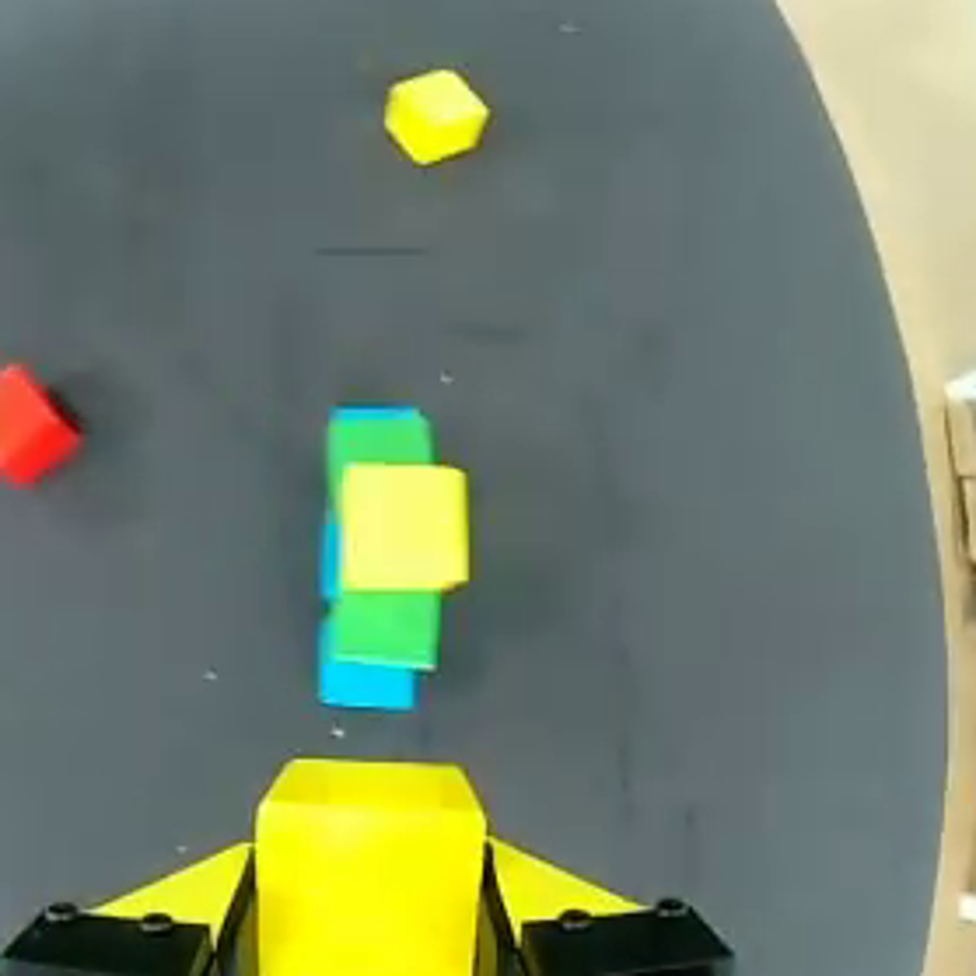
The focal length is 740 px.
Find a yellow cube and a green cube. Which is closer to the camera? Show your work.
Yellow cube: at (435, 117), depth ≈ 27.9 cm
Green cube: at (390, 627), depth ≈ 22.2 cm
Compare the depths: 22.2 < 27.9
Closer to the camera: green cube
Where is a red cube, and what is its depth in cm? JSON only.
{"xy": [15, 425], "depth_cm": 23.8}
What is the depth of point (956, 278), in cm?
129.9
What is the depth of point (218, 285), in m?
0.286
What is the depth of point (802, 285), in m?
0.333
